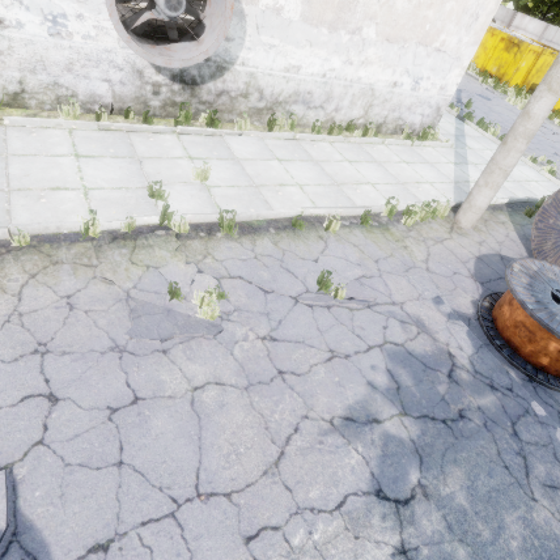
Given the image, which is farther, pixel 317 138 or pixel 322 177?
pixel 317 138

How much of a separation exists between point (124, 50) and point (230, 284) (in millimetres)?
5369

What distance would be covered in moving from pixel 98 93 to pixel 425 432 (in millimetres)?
8320

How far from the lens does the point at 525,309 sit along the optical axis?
5.94 m

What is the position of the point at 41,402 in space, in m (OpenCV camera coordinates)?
(-2.26, 1.14, 4.23)

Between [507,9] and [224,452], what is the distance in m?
38.7

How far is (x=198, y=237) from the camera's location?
6551 mm

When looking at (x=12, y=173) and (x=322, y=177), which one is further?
(x=322, y=177)

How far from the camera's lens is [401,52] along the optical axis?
10.5 m

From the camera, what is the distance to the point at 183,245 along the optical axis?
6.34 m

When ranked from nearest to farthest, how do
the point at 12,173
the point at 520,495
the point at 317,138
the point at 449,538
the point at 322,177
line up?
the point at 449,538 < the point at 520,495 < the point at 12,173 < the point at 322,177 < the point at 317,138

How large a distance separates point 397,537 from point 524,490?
1805 mm

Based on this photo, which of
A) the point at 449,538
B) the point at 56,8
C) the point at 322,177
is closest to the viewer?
the point at 449,538

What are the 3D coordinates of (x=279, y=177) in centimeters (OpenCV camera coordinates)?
(1, -218, 861)

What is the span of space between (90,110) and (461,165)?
9.99m

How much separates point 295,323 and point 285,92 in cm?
666

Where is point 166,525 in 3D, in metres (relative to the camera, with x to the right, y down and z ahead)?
(-0.94, 2.04, 3.77)

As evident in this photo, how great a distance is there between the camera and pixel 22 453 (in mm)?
3886

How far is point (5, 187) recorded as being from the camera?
6.24 meters

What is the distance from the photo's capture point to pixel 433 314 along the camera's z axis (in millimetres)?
6687

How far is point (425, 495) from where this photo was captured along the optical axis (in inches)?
178

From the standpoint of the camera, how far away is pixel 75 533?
3.58 meters

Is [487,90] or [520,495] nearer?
[520,495]
